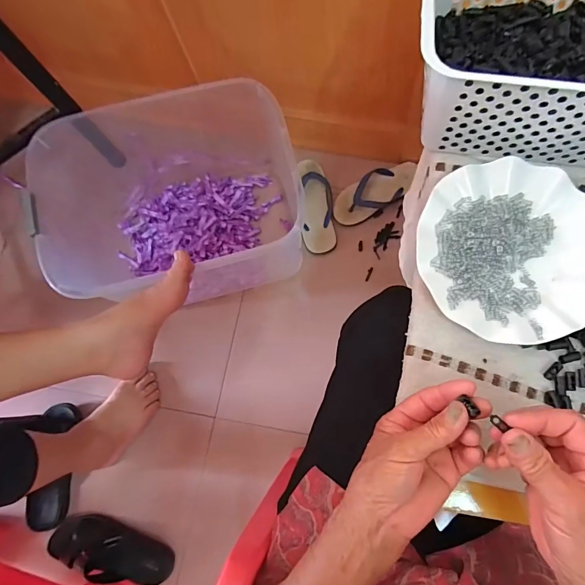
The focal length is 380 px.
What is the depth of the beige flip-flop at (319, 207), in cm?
91.5
